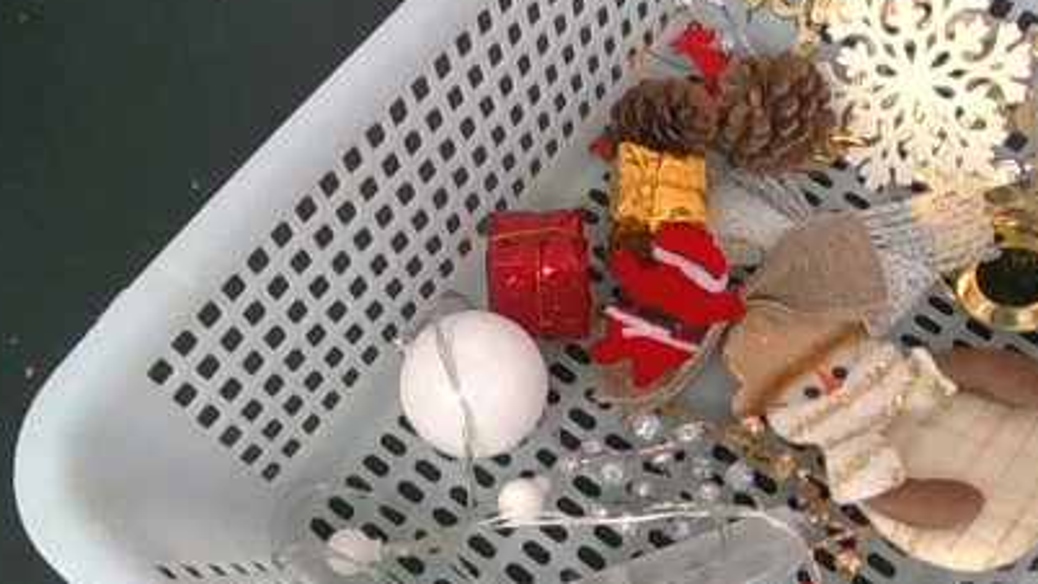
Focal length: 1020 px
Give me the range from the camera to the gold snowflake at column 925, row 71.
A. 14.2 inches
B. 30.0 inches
A
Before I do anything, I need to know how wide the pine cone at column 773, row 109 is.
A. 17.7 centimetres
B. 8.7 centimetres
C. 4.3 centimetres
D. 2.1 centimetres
C
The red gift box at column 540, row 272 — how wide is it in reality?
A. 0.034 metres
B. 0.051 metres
A
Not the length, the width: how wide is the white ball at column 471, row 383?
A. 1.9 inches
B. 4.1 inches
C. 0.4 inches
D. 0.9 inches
A
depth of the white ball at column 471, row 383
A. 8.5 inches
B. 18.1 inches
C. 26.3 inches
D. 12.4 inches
D
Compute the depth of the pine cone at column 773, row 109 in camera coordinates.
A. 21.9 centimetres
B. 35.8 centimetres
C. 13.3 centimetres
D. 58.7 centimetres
B
